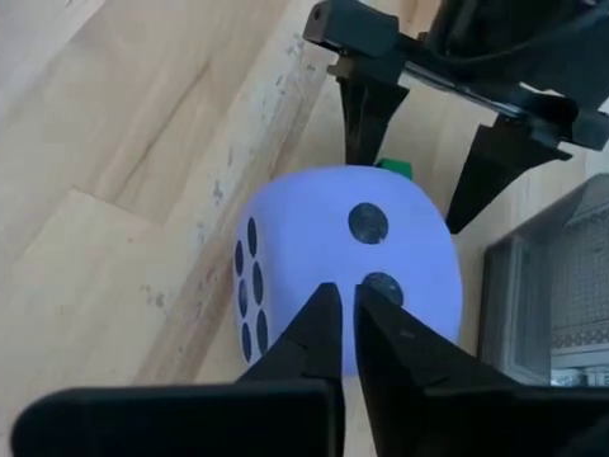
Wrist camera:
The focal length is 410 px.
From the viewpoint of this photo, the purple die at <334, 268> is 0.142 meters away.
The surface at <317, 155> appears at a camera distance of 0.258 meters.
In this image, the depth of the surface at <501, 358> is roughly 0.228 meters.
